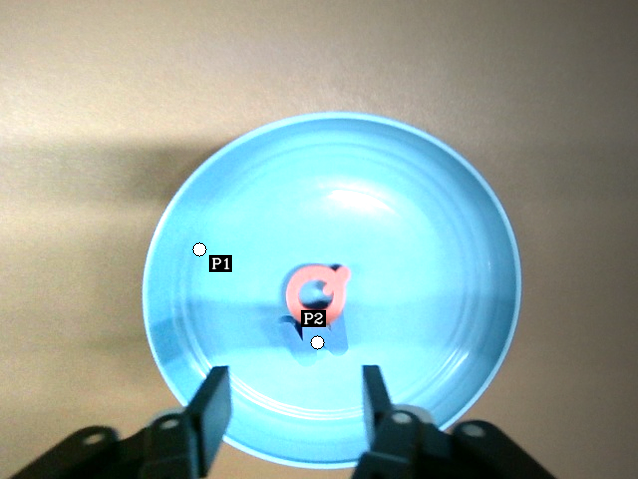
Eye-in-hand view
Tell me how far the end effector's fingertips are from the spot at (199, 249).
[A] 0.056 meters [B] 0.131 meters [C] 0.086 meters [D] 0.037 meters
C

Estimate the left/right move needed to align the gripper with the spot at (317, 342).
Right: 0.009 meters

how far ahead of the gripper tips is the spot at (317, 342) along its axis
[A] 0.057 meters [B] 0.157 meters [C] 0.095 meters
A

